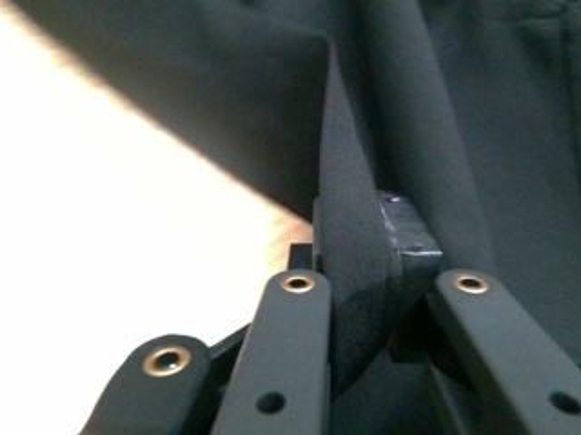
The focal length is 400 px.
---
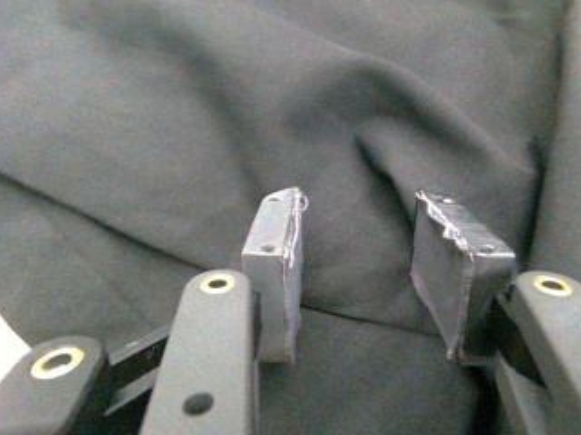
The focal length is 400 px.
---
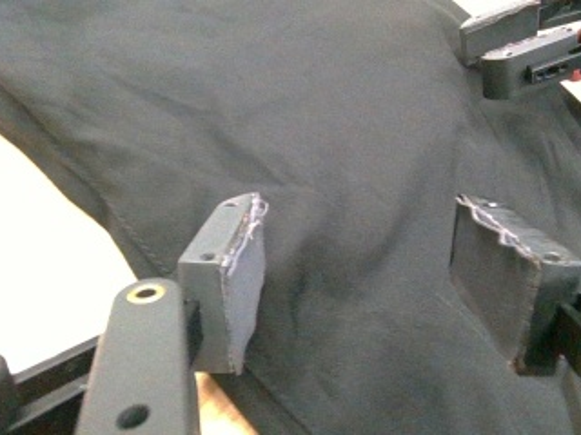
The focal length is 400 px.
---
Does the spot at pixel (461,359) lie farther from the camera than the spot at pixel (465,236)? Yes.
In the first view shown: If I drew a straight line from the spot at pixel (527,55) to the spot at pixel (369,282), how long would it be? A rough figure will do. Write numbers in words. Seven inches.
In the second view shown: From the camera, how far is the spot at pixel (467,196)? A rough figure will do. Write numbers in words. Six inches.
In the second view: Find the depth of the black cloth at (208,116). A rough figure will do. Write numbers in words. Six inches.
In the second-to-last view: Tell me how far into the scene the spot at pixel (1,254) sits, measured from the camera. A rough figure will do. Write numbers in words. Four inches.
